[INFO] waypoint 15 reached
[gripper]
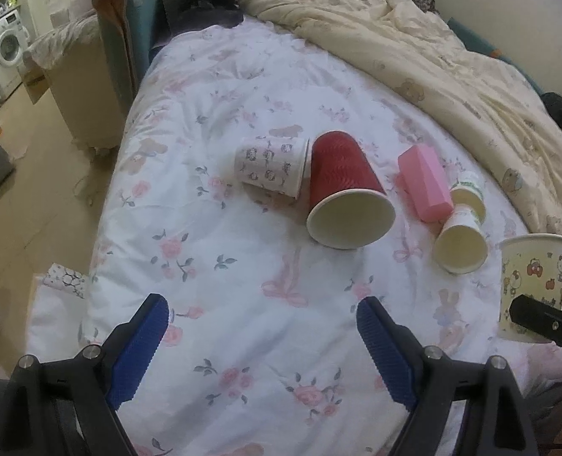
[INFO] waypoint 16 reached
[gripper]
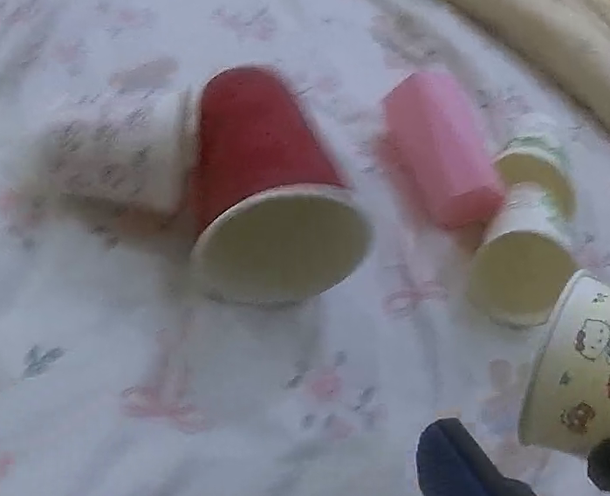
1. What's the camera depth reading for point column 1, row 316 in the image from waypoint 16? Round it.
23 cm
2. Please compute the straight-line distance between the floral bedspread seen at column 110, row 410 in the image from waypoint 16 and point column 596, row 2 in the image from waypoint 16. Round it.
69 cm
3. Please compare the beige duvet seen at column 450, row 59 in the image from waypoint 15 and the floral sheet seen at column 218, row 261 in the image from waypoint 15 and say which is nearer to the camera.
the floral sheet
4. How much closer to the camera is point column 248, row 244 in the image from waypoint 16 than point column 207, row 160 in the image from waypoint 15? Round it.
5 cm
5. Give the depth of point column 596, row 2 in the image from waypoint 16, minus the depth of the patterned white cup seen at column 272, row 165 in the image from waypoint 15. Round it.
31 cm
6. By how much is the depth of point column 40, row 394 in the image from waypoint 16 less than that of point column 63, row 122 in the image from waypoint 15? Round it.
70 cm
